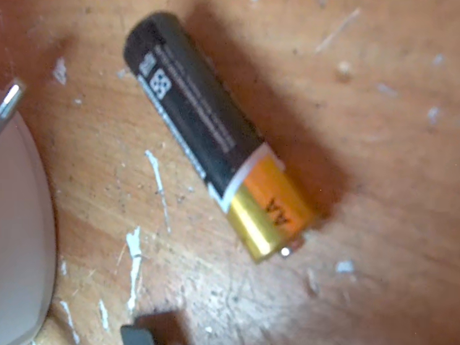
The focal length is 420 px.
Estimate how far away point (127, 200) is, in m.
0.109
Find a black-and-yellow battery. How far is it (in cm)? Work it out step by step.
Position in the image: (239, 169)
Edge pixels: (187, 155), (245, 117)
Size in pixels = √((245 − 187)² + (155 − 117)²) = 69 px
True size ≈ 1.2 cm
Depth = focal length × true size ÷ size in pixels = 420 × 1.2 ÷ 69 = 7.3 cm
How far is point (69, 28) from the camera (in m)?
0.114
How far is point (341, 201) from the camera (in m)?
0.074
